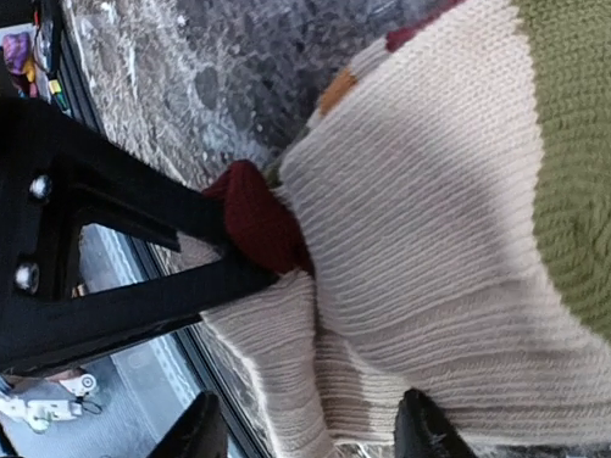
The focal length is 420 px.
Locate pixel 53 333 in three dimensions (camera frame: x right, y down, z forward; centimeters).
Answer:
(-5.0, 2.1, 7.1)

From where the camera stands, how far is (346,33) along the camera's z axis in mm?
84

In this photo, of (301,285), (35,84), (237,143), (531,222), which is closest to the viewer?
(531,222)

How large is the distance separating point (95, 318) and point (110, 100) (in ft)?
0.633

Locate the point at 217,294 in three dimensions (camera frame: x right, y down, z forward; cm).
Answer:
(-2.1, 1.6, 9.8)

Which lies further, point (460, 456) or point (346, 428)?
point (346, 428)

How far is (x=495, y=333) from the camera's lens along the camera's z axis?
0.235ft

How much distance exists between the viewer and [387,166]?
7.6cm

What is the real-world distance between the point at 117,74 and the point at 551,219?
0.733 feet

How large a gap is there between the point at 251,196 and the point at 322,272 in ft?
0.084

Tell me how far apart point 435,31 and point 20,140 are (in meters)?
0.090

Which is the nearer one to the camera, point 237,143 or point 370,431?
point 370,431

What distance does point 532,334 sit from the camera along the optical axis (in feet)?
0.215

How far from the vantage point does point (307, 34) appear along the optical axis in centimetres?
9.2

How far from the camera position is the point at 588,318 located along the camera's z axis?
0.181 feet

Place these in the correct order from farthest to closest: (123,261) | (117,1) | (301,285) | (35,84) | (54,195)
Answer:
(35,84)
(123,261)
(117,1)
(301,285)
(54,195)

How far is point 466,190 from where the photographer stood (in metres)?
0.066

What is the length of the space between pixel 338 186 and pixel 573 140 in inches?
1.89

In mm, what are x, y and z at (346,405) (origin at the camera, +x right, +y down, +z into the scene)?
(12, 50, 111)

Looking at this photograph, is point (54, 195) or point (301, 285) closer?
point (54, 195)

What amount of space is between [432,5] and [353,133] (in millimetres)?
29

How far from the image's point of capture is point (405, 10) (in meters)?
0.071

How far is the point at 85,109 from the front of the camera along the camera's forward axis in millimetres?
285
